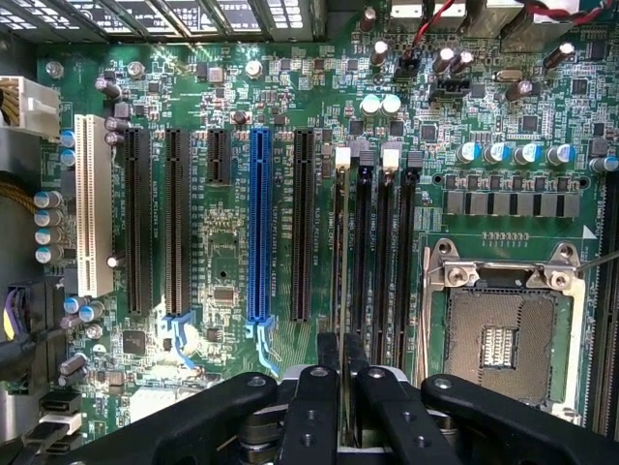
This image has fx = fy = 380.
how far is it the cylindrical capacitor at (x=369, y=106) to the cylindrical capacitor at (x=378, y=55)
approx 22 millimetres
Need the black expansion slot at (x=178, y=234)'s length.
I'd put the black expansion slot at (x=178, y=234) at 88 millimetres.
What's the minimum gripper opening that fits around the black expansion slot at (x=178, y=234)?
About 11 millimetres, judging by the image.
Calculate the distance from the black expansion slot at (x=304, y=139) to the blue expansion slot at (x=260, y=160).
I get 22 millimetres.
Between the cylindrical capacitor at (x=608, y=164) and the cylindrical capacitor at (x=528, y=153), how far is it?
I'd say 35 millimetres.
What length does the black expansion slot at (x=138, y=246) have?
It's 90 millimetres long.
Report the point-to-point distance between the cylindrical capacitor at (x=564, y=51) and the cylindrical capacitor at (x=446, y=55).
~49 millimetres
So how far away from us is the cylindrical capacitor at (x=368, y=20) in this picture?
That's 166 millimetres.
